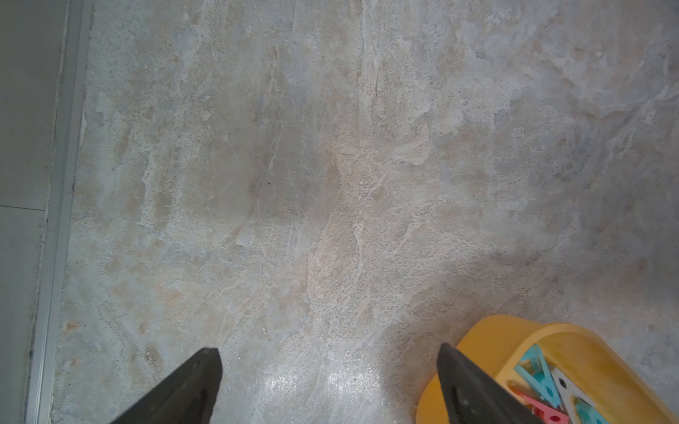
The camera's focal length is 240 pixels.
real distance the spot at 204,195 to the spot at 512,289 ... 0.302 m
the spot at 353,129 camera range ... 0.225 m
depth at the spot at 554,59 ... 0.250 m
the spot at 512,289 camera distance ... 0.233 m
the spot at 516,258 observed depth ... 0.235 m
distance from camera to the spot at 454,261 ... 0.228 m
